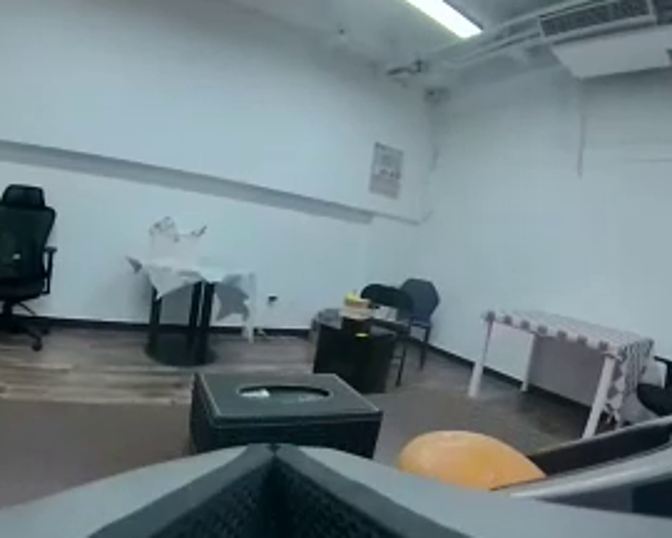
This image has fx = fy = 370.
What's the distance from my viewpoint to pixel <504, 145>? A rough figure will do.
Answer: 4.1 m
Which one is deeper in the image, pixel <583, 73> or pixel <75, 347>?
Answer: pixel <583, 73>
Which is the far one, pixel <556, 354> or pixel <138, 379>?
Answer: pixel <556, 354>
